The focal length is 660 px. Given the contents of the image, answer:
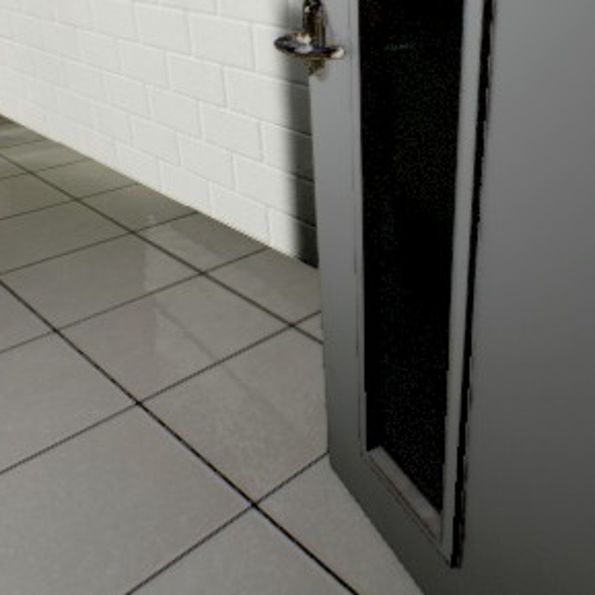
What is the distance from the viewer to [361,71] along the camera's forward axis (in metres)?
0.95

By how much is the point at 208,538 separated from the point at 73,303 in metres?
1.15

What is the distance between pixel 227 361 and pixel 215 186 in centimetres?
103

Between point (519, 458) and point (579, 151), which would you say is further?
point (519, 458)

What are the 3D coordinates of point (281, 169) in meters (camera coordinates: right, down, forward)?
(-0.04, -0.47, 2.40)

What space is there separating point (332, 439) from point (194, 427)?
1.35 feet

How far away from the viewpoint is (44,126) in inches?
159

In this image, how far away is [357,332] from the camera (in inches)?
47.7

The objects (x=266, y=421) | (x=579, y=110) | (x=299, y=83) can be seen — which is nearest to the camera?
(x=579, y=110)

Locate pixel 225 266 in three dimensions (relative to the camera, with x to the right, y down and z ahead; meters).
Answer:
(-0.24, -0.13, 2.52)

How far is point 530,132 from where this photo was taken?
67cm

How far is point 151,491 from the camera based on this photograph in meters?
1.61

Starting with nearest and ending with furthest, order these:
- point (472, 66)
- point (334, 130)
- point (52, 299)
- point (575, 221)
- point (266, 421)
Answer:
point (575, 221), point (472, 66), point (334, 130), point (266, 421), point (52, 299)

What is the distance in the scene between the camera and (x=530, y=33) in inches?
24.6

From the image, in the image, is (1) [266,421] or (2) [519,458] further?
(1) [266,421]

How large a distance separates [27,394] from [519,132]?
1639 mm

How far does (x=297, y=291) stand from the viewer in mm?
2327

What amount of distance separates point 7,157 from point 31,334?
1.88 metres

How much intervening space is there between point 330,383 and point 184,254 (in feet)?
4.36

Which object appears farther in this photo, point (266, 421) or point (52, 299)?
point (52, 299)

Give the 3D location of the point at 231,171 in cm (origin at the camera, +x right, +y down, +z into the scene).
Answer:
(-24, -51, 267)

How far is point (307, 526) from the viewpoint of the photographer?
147 cm

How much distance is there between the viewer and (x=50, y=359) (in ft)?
6.89
